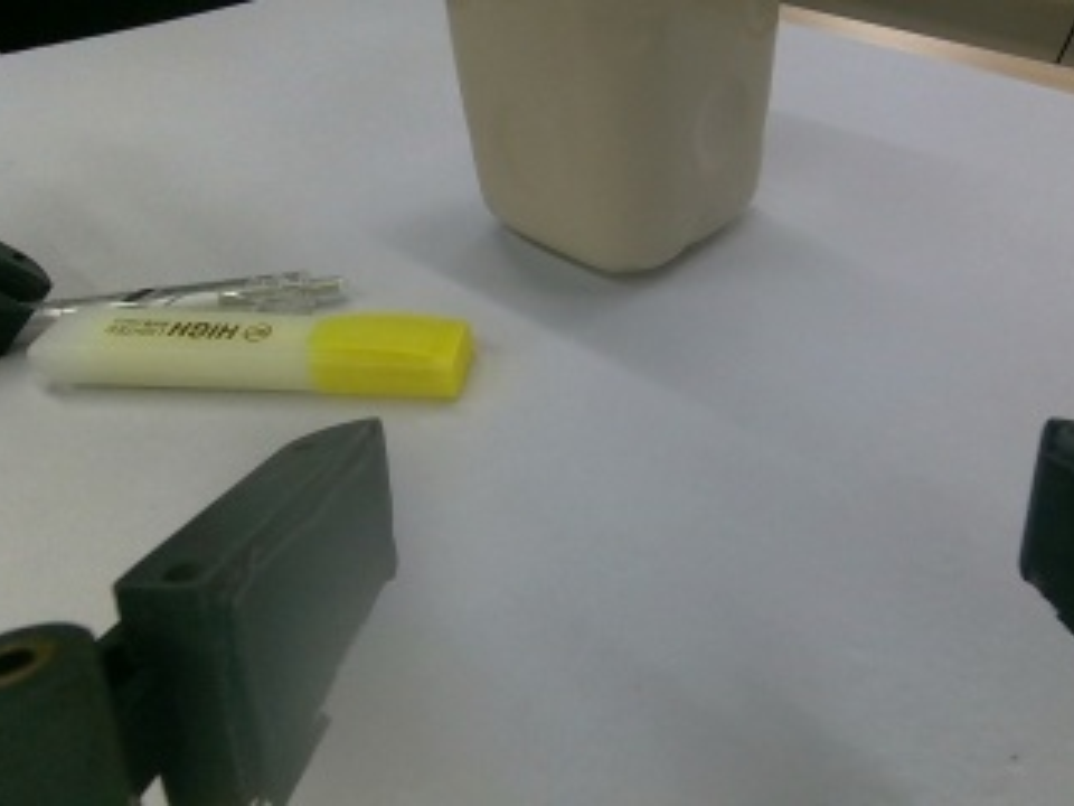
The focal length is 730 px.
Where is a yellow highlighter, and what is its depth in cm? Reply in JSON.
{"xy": [347, 354], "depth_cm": 19.3}
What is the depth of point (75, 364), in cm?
19.7
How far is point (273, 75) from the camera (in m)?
0.382
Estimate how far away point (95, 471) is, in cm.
18.2
